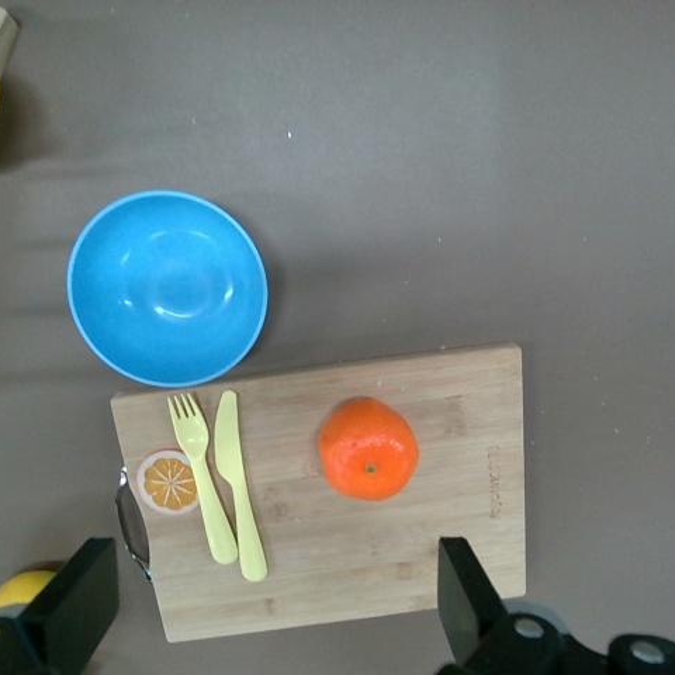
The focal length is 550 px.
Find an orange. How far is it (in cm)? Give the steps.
Location: (367, 442)
Endpoints: (322, 428), (413, 473)
Size in pixels = sqrt((413 - 322)^2 + (473 - 428)^2) = 102 px
True size: about 7.4 cm
Depth = focal length * true size / size in pixels = 550 * 7.4 / 102 = 39.9 cm
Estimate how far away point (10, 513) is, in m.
0.46
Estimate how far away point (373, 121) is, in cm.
39.7
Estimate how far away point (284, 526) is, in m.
0.46
